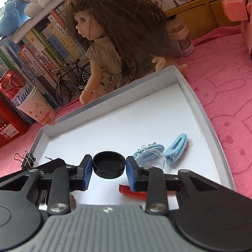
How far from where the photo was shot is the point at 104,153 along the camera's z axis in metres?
0.157

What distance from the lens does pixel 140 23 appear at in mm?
230

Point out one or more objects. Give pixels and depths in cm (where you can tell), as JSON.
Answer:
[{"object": "clear dome", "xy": [152, 158]}, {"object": "round black cap", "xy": [109, 164], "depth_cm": 15.2}]

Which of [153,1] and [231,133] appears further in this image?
[153,1]

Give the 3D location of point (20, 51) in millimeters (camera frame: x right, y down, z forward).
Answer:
(-291, -208, 371)

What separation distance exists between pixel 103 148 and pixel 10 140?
482 mm

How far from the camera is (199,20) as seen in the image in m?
0.302

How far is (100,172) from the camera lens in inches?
5.52

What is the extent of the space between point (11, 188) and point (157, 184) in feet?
0.241

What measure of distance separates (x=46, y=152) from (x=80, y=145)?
0.320 feet

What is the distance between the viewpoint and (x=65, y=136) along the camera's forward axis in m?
0.327

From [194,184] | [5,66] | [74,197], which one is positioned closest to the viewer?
[194,184]

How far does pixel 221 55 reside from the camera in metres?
0.257

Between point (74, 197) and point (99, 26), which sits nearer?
point (74, 197)

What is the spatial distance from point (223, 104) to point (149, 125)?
0.106 meters

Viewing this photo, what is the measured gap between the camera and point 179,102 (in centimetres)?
23.1

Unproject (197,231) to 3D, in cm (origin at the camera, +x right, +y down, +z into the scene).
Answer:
(2.4, 3.4, 4.4)

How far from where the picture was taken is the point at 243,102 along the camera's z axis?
176mm
